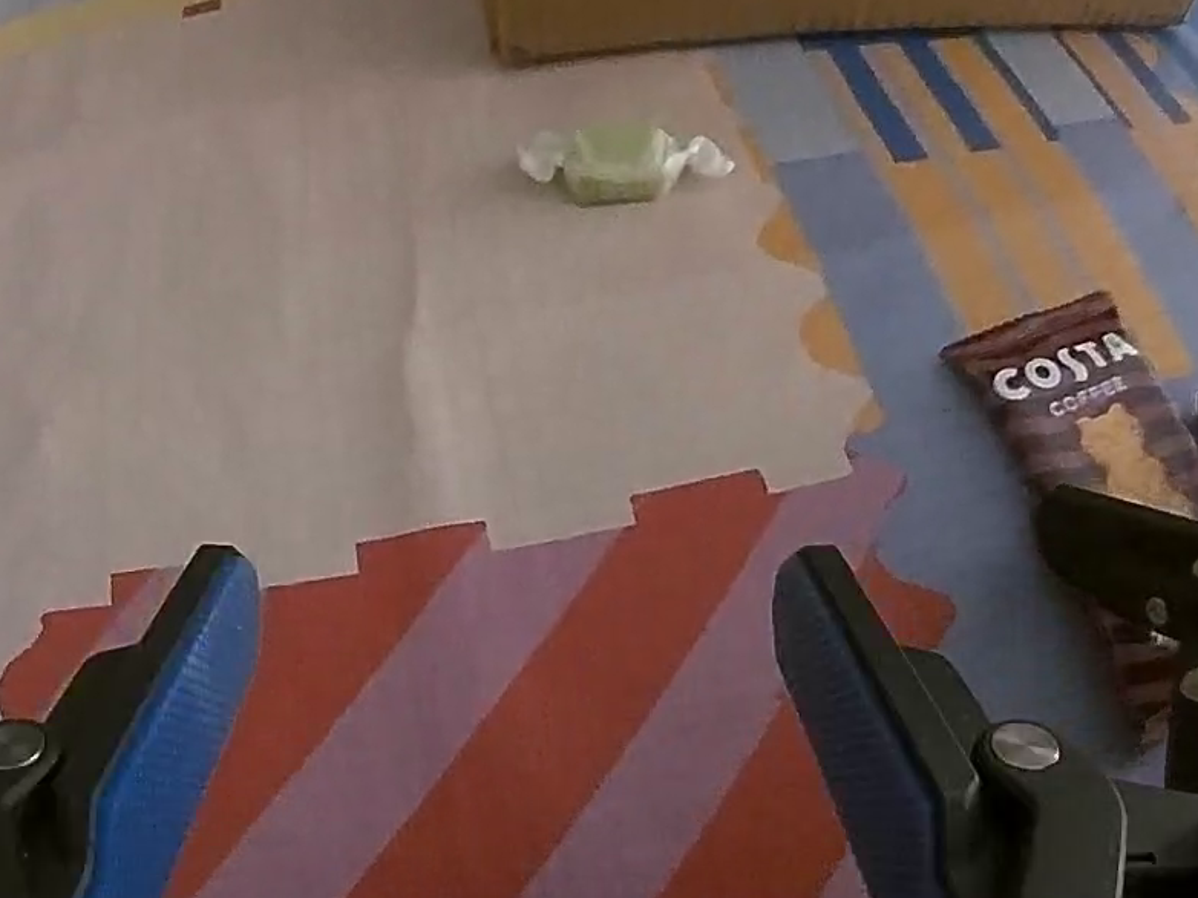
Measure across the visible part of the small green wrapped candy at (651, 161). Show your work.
Real span ≈ 4.9 cm
Edge pixels: (523, 172), (725, 155)
Apparent span = sqrt((725 - 523)^2 + (172 - 155)^2) = 203 px
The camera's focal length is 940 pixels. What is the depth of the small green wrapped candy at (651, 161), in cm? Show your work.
Distance from the camera = focal length * real span / apparent span = 940 * 4.9 / 203 = 22.7 cm
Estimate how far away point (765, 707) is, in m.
0.149
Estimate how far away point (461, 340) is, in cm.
19.8
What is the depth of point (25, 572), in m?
0.172
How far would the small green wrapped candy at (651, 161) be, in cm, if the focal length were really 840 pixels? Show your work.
Distance from the camera = focal length * real span / apparent span = 840 * 4.9 / 203 = 20.3 cm
